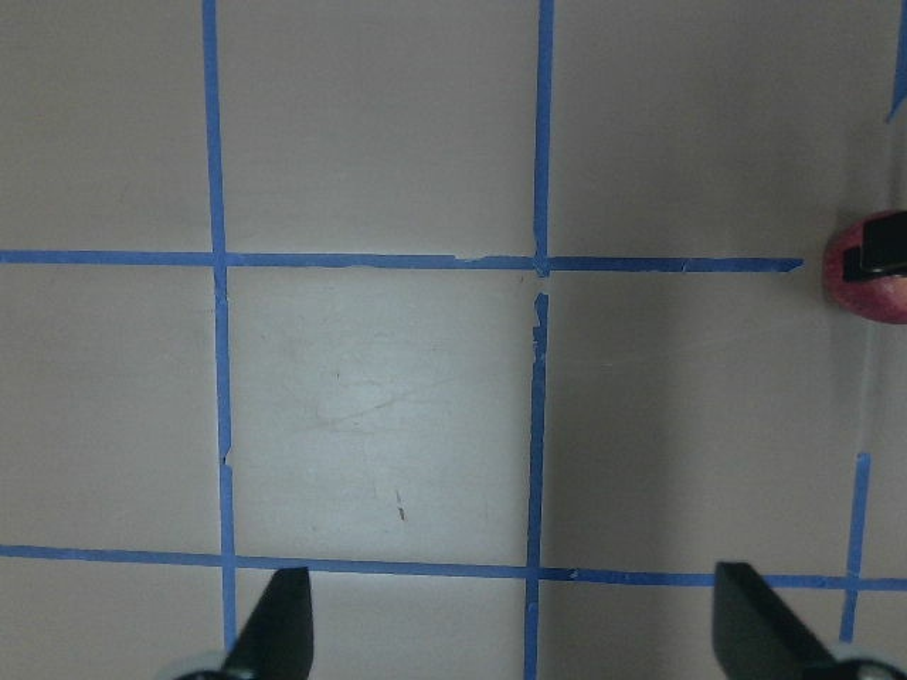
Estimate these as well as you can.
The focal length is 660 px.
Is 30 cm more than the distance from the fingertips to the maroon apple? (yes/no)
no
